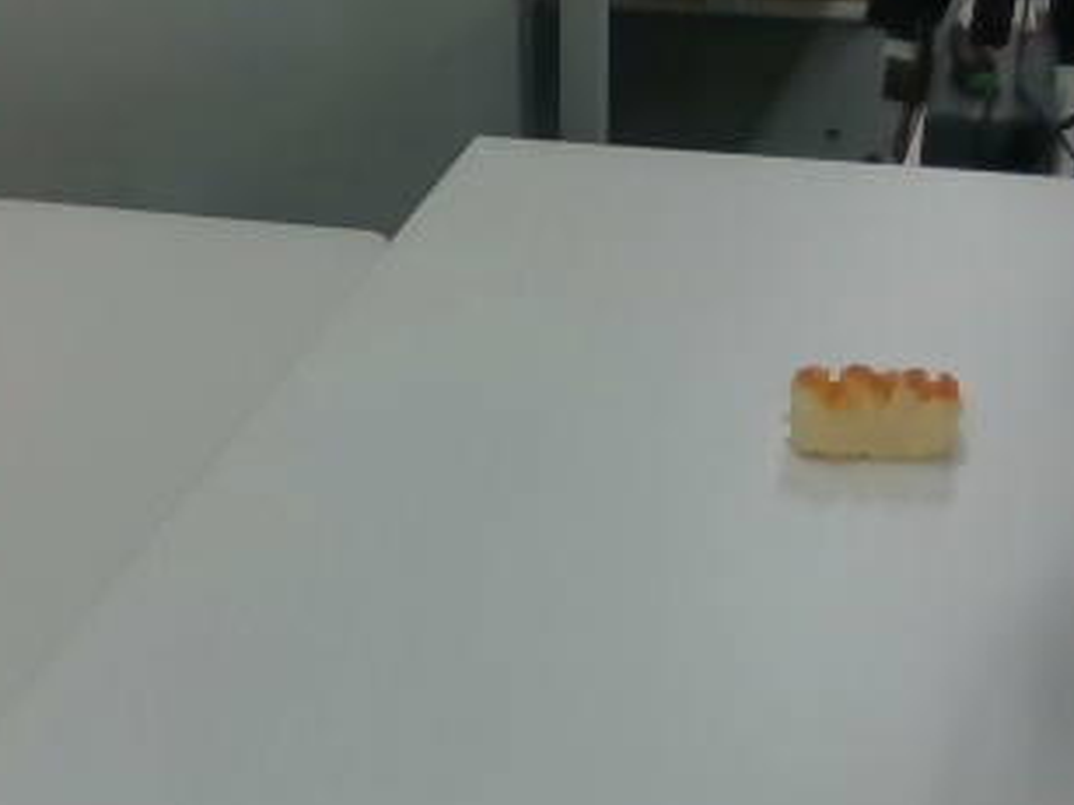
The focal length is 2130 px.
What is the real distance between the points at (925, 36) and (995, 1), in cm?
10.1
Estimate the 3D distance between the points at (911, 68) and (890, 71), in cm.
1.2
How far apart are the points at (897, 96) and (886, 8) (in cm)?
5.0
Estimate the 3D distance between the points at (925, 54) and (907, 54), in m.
0.010
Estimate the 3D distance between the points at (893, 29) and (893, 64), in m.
0.032
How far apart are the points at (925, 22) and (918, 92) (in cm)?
4.0
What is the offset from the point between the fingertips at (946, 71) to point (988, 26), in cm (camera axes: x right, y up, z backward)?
2.8, 3.0, -1.7
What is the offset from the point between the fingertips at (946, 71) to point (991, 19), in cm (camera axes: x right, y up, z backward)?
2.9, 3.3, -1.4
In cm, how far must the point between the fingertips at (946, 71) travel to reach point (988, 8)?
4.8
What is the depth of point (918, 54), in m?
1.116
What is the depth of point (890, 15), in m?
1.091
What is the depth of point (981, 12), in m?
1.182
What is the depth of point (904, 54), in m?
1.117
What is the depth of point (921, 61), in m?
1.117
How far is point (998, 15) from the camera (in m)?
1.176
